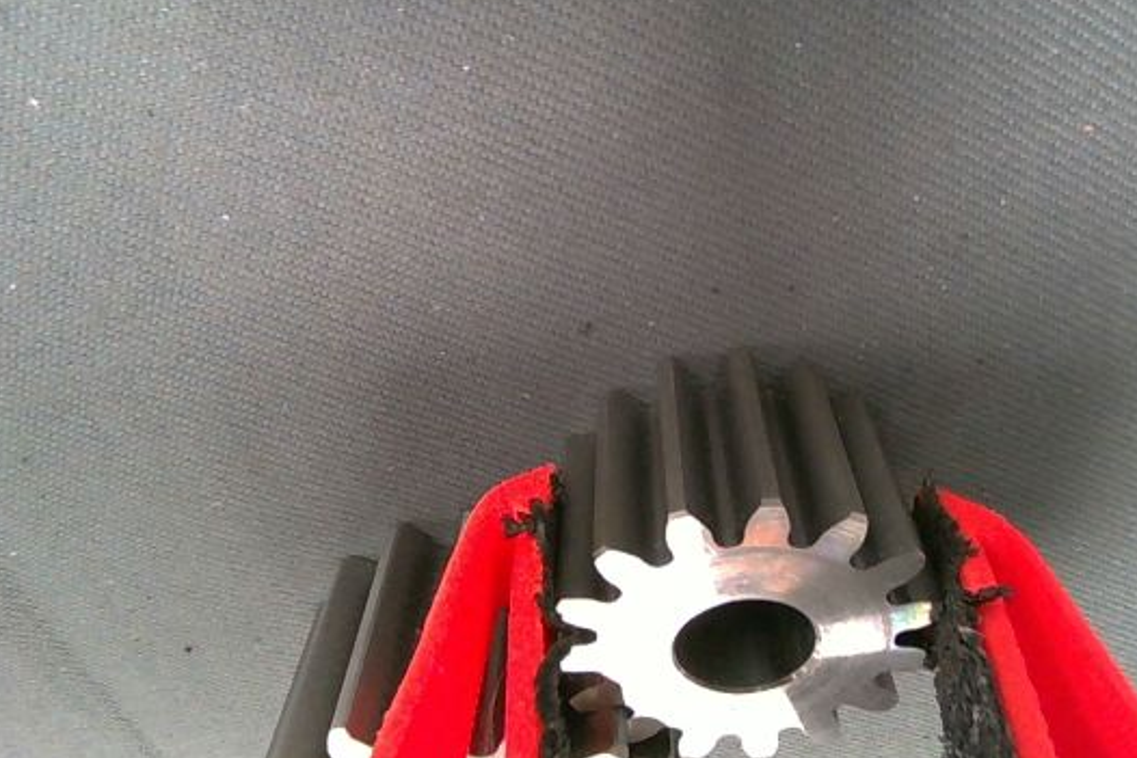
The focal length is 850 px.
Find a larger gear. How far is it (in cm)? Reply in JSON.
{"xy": [738, 517], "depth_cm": 7.9}
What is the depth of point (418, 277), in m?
0.09
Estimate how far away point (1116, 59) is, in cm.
8.5
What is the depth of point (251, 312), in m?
0.09
